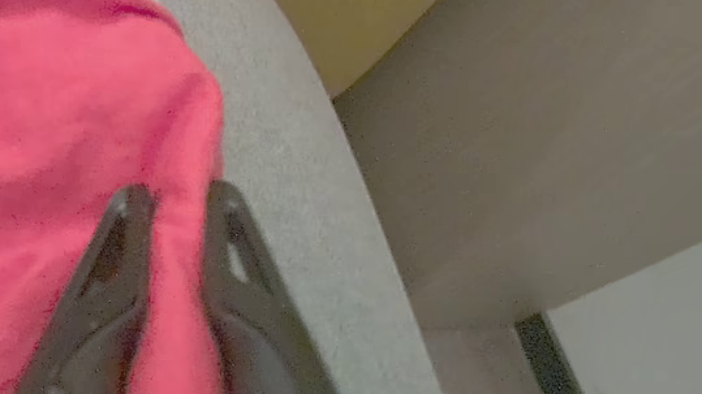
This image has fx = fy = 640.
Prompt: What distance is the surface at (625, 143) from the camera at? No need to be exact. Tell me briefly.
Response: Somewhere near 0.47 metres.

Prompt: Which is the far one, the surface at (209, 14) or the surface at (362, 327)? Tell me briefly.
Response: the surface at (209, 14)

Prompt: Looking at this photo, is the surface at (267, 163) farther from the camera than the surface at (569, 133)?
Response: No

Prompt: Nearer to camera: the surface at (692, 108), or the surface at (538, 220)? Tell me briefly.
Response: The surface at (692, 108) is closer.

